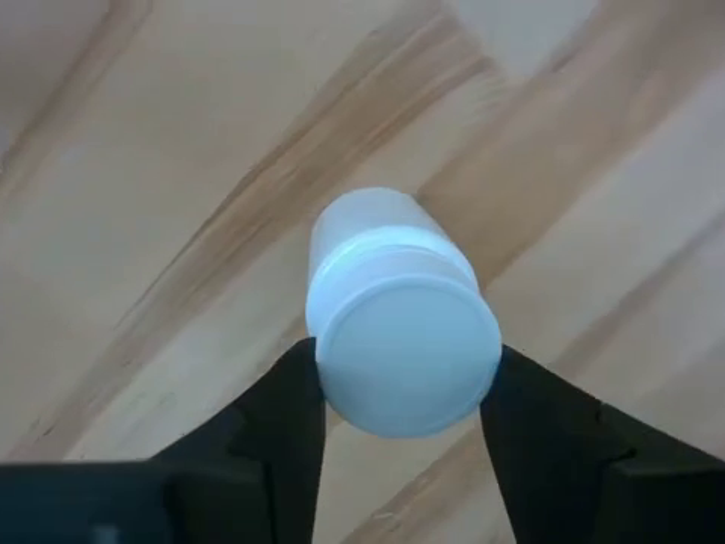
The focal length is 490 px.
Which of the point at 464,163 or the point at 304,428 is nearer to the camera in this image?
the point at 304,428

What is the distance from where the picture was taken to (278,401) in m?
0.074

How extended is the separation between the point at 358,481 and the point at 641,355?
134 mm

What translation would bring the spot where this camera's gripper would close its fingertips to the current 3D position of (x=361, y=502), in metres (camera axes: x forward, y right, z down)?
(0.113, -0.009, 0.085)

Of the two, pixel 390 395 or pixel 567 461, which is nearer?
pixel 567 461

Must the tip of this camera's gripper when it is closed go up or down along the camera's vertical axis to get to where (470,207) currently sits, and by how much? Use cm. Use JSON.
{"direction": "up", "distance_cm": 4.3}

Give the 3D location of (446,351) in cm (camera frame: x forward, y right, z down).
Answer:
(9.2, 1.6, 1.5)

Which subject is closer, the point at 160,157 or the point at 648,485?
the point at 648,485

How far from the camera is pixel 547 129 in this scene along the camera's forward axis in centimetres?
16.9

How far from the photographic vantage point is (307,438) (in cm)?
8.3

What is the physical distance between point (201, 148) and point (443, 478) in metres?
0.173

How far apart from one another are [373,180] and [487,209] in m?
0.043

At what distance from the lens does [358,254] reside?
101 mm

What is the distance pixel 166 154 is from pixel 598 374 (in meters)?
0.191

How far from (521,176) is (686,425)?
0.148 meters

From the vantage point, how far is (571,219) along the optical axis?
0.182 m

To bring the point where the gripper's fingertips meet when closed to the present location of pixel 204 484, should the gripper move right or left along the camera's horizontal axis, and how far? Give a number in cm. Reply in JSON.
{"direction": "left", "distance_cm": 2.3}

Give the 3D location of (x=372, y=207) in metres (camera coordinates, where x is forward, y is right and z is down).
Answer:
(0.140, 0.003, -0.018)

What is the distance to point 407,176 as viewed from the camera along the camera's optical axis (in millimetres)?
172

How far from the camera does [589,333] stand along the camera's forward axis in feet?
0.657

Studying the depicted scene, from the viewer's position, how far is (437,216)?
0.177 metres

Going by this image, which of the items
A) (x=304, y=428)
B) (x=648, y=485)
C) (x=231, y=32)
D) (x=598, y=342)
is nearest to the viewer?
(x=648, y=485)

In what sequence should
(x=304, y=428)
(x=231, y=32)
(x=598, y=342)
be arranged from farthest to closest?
(x=598, y=342), (x=231, y=32), (x=304, y=428)

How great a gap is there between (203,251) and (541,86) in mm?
131

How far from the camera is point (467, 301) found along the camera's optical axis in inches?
3.53

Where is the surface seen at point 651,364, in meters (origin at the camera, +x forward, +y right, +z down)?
(0.209, 0.124, 0.040)

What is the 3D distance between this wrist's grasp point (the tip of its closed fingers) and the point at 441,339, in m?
0.021
